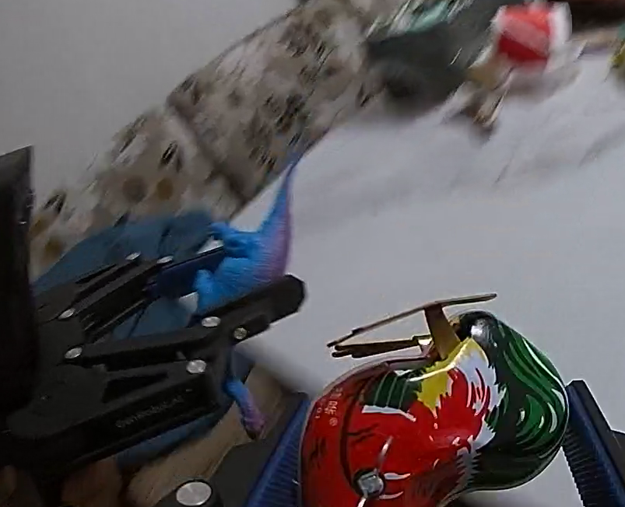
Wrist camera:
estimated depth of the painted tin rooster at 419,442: 0.08 m
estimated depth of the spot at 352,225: 0.42 m
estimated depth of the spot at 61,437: 0.13 m
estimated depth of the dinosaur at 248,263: 0.22 m
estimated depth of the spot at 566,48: 0.42 m
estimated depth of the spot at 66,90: 1.41 m
